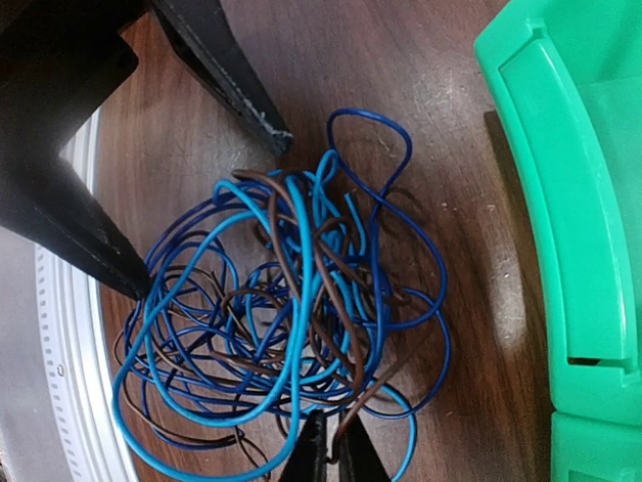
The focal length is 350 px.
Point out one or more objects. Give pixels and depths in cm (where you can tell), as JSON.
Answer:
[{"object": "cables", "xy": [272, 314]}, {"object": "bin wall", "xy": [567, 201], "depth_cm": 7.5}]

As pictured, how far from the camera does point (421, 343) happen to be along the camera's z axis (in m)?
0.123

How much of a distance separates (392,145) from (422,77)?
35 millimetres

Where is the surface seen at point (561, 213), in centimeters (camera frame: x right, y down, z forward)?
(6.4, -0.7, 7.7)

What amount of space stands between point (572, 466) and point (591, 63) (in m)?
0.132

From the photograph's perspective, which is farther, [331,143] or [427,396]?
[331,143]

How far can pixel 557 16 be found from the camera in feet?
0.224

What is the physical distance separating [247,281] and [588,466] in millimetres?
145

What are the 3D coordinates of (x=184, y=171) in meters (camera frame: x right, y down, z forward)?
(-0.077, -0.039, 0.183)

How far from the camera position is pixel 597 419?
0.199 ft

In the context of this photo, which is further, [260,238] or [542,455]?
[260,238]

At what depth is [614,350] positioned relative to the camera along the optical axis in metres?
0.061

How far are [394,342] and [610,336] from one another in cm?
8.0

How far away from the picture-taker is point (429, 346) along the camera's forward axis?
12.2 cm

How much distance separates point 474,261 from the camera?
119 mm

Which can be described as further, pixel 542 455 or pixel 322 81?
pixel 322 81

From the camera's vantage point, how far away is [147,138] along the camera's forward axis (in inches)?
7.97

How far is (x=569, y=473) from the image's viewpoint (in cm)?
6.5
